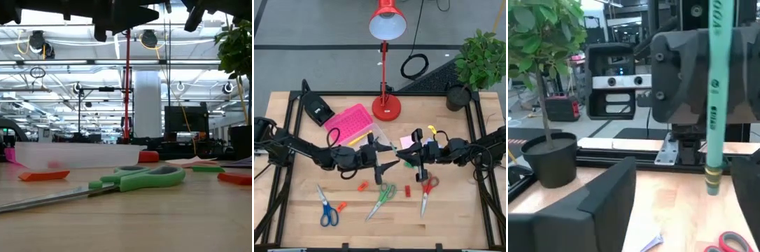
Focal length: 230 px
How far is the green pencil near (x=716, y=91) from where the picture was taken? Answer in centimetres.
8.0 cm
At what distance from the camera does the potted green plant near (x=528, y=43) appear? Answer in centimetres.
40.0 cm
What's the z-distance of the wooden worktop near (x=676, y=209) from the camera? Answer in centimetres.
41.9 cm
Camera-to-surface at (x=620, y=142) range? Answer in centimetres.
72.4 cm
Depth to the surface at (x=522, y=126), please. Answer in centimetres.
377.3 cm
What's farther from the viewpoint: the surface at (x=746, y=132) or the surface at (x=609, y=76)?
the surface at (x=746, y=132)
